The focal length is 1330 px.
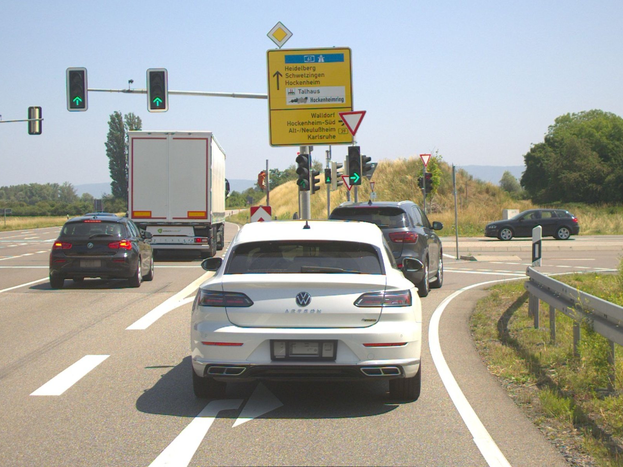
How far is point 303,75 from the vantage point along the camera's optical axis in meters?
41.5

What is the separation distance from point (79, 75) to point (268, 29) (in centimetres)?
603

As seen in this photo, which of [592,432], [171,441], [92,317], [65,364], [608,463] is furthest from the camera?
[92,317]

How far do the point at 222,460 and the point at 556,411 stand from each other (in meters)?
3.15

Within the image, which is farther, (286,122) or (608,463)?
(286,122)

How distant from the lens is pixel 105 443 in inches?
347

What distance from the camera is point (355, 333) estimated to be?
31.5 ft

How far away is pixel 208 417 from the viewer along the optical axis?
9840 mm

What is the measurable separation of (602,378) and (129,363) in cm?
460

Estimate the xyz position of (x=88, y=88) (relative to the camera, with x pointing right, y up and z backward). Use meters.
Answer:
(-6.94, 4.49, -41.39)

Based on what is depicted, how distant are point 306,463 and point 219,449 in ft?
2.40

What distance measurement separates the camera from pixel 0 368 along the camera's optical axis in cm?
1292

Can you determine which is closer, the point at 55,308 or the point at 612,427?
the point at 612,427

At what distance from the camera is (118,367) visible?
12.9m

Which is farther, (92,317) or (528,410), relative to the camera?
(92,317)

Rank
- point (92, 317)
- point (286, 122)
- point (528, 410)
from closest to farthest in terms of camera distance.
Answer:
point (528, 410)
point (92, 317)
point (286, 122)

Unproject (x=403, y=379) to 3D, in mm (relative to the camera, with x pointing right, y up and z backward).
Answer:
(669, -1050, -9675)

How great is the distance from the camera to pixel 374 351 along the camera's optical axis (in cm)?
953

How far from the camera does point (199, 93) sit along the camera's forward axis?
137ft

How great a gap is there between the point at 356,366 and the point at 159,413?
164 centimetres

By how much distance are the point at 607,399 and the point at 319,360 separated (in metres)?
2.93

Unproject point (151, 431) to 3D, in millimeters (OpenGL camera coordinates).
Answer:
(-1110, -1369, -9267)

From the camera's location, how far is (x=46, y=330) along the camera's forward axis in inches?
670
